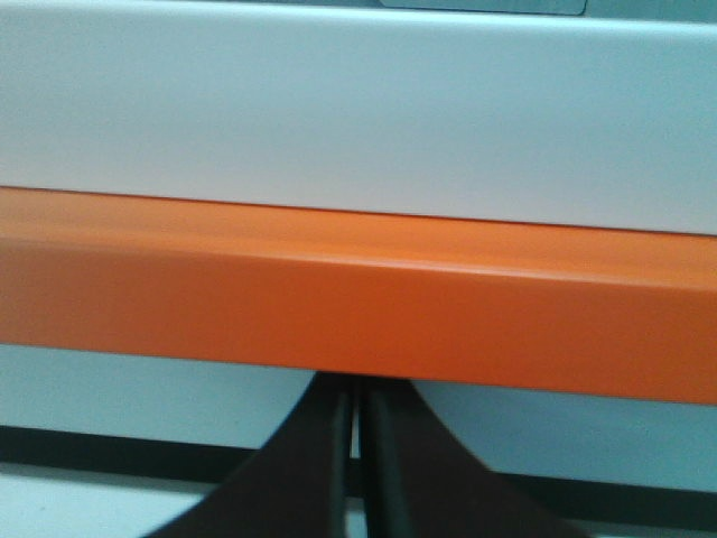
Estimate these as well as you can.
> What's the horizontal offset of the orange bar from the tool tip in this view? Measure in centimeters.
2.0 centimetres right
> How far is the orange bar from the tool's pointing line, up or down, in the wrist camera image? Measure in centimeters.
3.3 centimetres up
